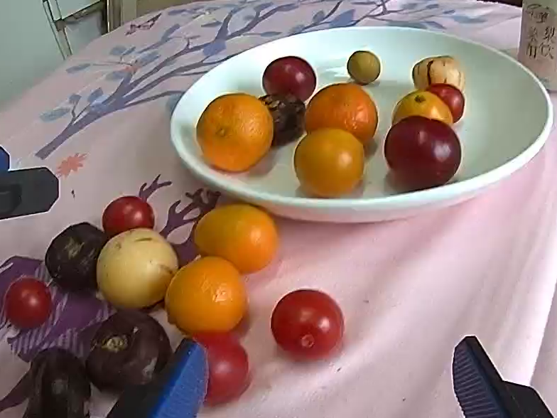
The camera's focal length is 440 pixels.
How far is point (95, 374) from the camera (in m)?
0.160
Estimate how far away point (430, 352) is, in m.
0.175
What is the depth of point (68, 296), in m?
0.216
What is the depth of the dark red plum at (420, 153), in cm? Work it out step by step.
Real size ≈ 4.1 cm
Edges: (384, 153), (461, 153)
Size in pixels = 461 - 384 = 77 px
Distance from the camera = focal length * real size / size in pixels = 440 * 4.1 / 77 = 23.4 cm
